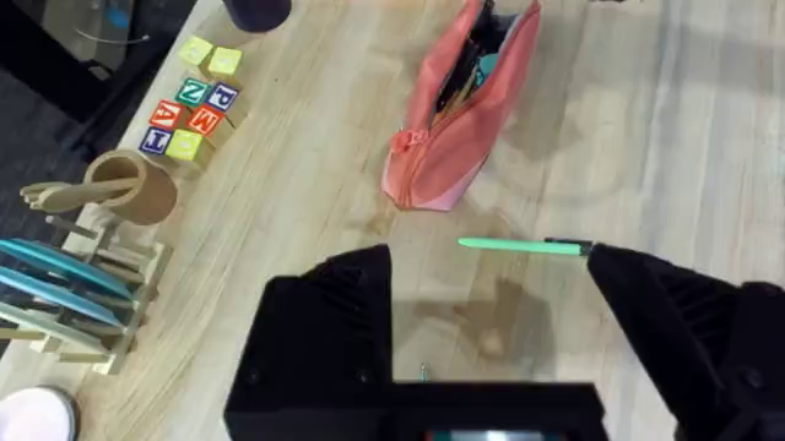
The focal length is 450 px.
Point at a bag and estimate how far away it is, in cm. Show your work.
Pixel: (454, 147)
Endpoints: (416, 82), (505, 119)
Span in the image = sqrt((505 - 416)^2 + (119 - 82)^2) = 96 px
Actual span ≈ 8.6 cm
Distance from the camera = focal length * actual span / span in the image = 450 * 8.6 / 96 = 40.3 cm
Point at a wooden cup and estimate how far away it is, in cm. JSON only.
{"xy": [145, 202], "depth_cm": 42.6}
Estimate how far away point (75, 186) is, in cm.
38.2
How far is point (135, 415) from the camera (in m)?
0.40
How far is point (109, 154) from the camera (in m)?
0.42
